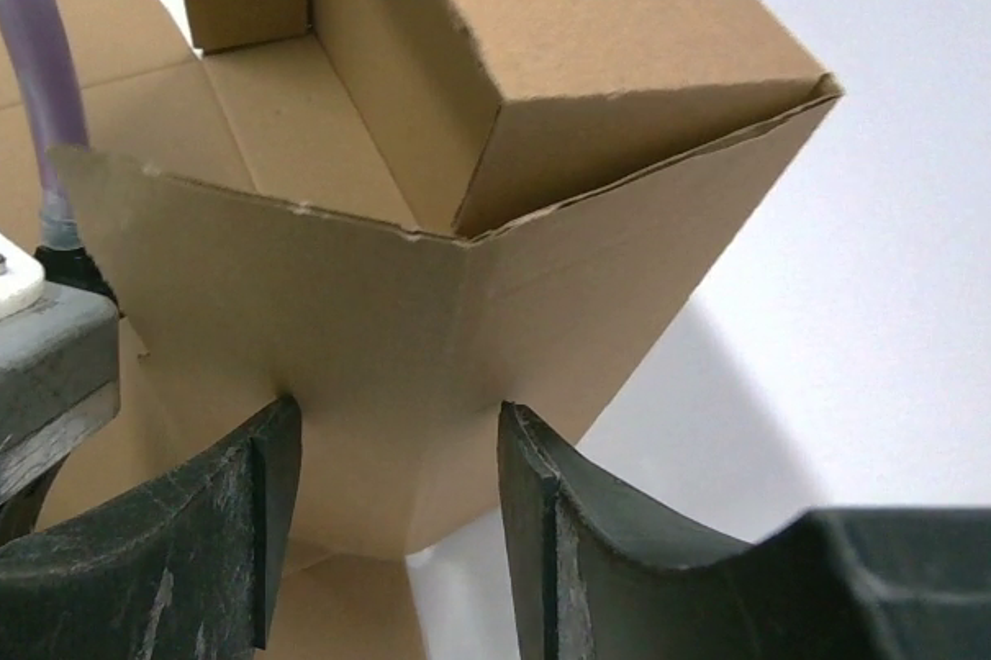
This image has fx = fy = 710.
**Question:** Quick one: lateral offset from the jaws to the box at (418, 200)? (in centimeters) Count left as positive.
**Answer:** -0.3

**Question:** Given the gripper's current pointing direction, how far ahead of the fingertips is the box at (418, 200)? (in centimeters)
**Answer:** 15.5

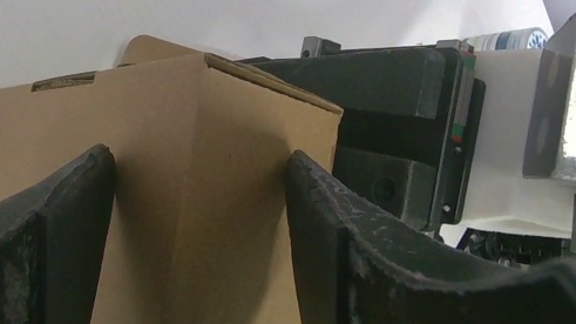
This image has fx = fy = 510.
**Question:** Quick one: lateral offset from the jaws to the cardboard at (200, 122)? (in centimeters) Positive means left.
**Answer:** -0.2

